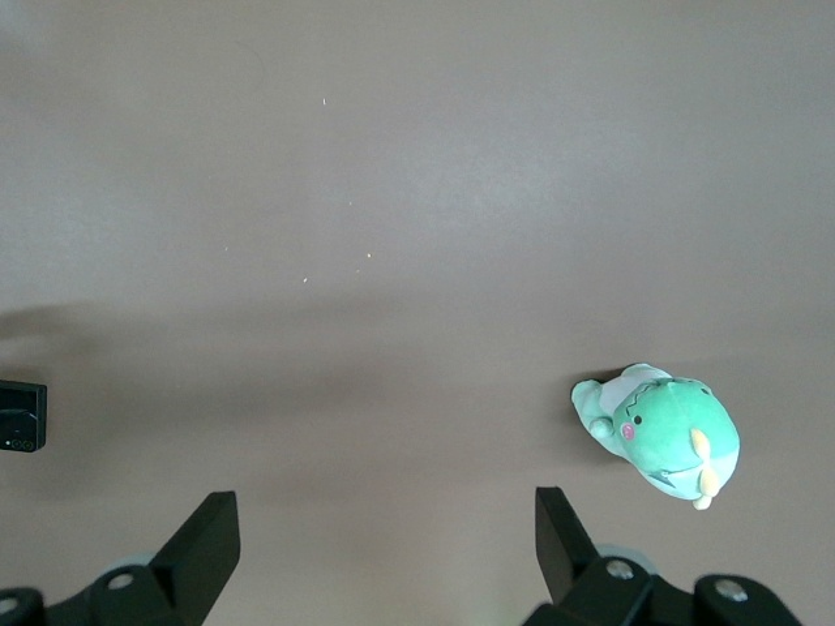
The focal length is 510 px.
The plush dinosaur at (659,420) sits 36.0 cm from the gripper's fingertips.
